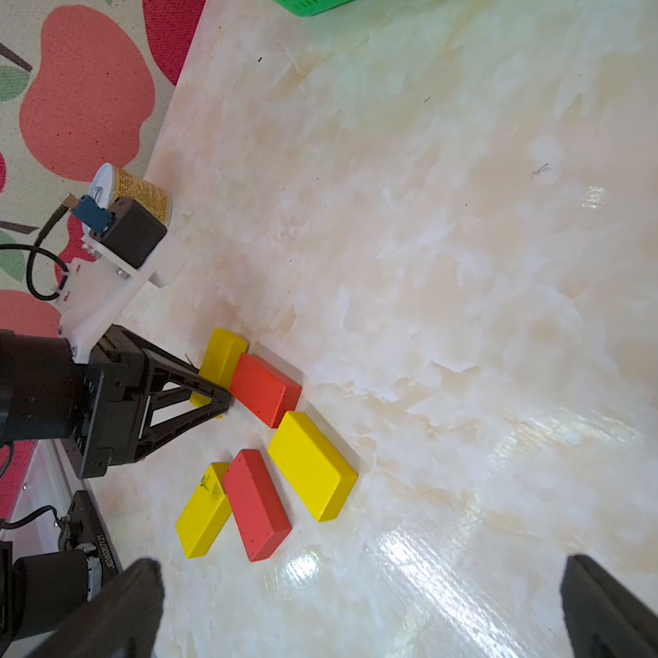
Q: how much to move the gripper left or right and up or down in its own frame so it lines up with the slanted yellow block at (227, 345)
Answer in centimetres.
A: It's 10.3 centimetres left and 5.9 centimetres down.
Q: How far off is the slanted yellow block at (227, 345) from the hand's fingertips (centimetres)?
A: Approximately 26.3 centimetres.
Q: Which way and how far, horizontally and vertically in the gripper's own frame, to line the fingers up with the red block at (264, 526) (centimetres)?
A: Shift 5.8 centimetres left and 12.6 centimetres down.
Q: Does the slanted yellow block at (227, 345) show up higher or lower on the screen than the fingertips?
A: In the photo, the slanted yellow block at (227, 345) appears higher than the fingertips.
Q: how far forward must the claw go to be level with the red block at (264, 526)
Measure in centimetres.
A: 12.8 centimetres.
